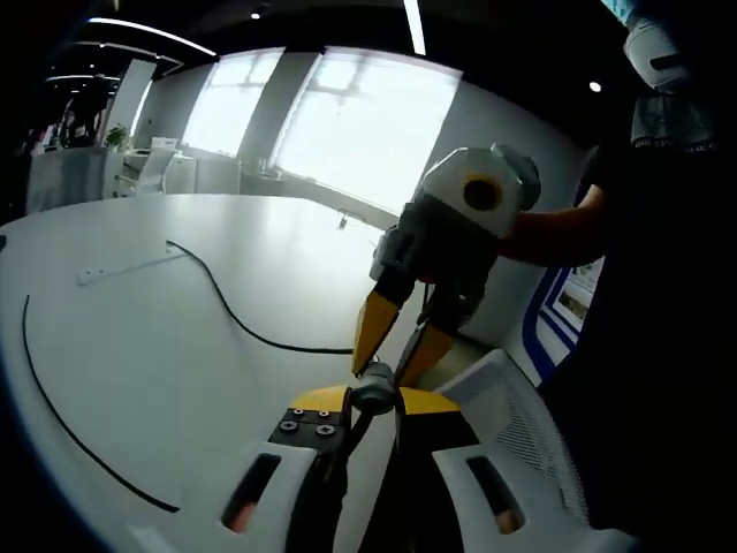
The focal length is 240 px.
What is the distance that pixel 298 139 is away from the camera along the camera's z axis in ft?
8.24

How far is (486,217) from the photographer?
0.521 feet

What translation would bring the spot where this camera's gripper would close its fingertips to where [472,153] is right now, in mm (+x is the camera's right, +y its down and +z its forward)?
(64, -143, 24)

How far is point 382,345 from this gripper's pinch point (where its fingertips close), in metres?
0.39

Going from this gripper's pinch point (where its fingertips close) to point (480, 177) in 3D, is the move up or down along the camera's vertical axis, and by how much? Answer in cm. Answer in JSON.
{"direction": "up", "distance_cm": 12.7}

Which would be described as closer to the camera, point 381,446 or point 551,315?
point 381,446

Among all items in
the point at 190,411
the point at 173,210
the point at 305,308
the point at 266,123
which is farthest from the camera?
the point at 266,123

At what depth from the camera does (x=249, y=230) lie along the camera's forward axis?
785 millimetres

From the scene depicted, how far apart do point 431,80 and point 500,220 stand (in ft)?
9.09

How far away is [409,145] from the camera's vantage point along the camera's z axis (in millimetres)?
2178

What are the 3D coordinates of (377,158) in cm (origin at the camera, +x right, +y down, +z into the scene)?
(4.7, -125.1, 230.9)

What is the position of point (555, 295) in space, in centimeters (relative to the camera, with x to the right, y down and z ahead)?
(149.4, 13.3, 158.0)

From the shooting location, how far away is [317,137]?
243.6 centimetres

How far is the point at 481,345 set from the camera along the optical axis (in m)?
2.35

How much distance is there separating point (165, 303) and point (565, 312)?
212.9 cm

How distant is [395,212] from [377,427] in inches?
88.99

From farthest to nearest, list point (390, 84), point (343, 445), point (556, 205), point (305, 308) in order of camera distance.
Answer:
point (390, 84)
point (556, 205)
point (305, 308)
point (343, 445)

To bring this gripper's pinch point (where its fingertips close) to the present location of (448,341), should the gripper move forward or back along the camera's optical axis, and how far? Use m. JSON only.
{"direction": "forward", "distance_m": 0.034}

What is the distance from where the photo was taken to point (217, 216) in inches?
31.29

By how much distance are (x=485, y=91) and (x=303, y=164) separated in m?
2.19

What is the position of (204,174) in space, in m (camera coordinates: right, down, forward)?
(-1.234, -0.768, 1.354)

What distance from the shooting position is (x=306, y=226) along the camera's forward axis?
46.21 inches

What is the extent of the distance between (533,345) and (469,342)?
2.670 ft

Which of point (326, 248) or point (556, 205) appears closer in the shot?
point (326, 248)

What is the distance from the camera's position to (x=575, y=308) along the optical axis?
4.313 feet

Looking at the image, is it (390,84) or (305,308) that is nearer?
(305,308)

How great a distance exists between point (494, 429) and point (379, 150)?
2551mm
